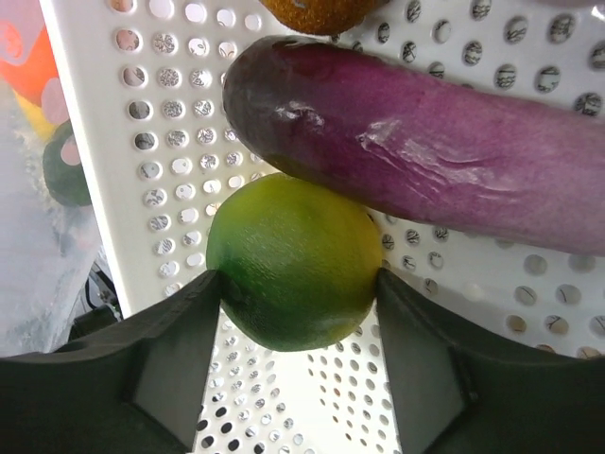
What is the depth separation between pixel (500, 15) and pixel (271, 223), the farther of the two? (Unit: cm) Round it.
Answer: 3 cm
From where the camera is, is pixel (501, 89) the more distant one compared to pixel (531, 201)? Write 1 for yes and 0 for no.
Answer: 1
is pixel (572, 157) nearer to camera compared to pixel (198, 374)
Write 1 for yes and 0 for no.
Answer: 1
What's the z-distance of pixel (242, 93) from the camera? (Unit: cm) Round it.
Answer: 12 cm
